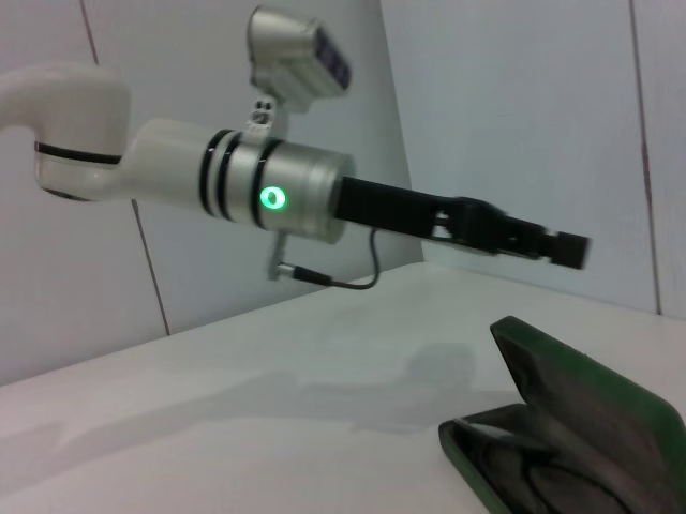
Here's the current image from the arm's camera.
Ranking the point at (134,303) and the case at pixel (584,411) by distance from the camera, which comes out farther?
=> The point at (134,303)
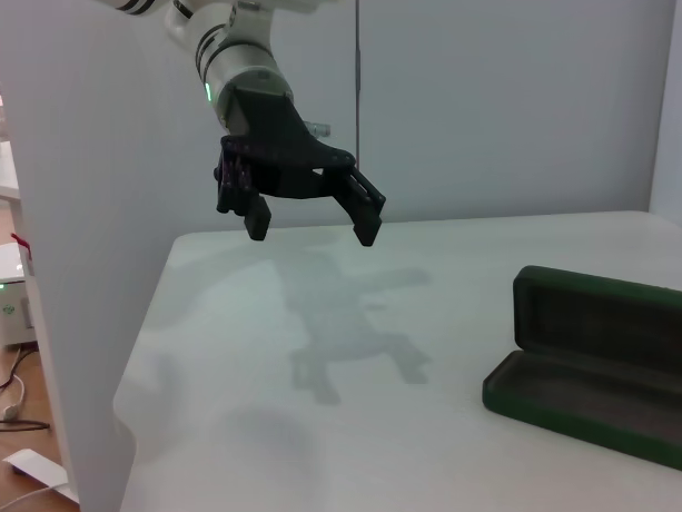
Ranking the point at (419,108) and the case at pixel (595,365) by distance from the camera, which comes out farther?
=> The point at (419,108)
